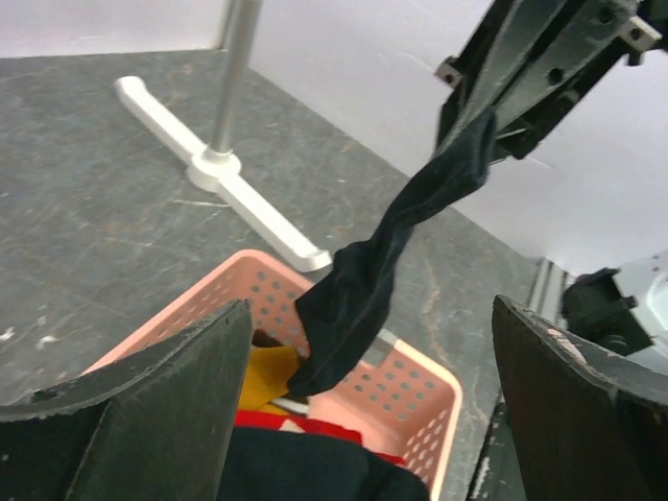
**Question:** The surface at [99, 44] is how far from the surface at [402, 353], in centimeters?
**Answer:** 64.9cm

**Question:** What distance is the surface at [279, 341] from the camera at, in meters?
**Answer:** 0.398m

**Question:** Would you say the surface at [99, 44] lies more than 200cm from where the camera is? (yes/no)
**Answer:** no

